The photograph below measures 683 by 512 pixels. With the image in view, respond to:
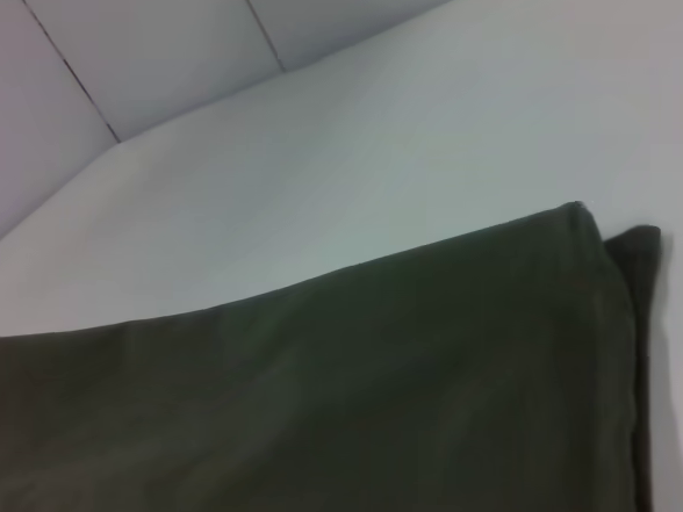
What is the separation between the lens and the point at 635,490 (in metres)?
0.226

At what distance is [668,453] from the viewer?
9.06 inches

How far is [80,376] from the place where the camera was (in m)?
0.503

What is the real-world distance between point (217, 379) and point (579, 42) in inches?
16.70

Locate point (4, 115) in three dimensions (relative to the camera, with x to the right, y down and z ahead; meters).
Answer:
(-0.518, -0.216, 1.109)

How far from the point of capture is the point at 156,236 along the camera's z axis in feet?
2.357

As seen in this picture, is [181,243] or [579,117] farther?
[181,243]

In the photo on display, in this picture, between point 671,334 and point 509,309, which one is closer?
point 671,334

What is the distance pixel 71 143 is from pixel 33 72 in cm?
12.3

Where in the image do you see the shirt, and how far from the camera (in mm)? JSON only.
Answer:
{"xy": [329, 403], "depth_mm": 340}

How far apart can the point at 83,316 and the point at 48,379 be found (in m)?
0.104

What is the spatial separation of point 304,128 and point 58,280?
309 millimetres

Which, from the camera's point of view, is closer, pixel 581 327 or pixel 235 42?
pixel 581 327

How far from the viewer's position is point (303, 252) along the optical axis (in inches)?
20.10

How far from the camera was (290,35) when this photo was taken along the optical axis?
105.0 centimetres

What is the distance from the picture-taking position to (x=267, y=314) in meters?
0.453

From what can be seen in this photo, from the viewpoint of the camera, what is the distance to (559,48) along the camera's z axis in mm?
621

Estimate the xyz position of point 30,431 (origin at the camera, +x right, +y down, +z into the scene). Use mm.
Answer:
(-205, 116, 472)
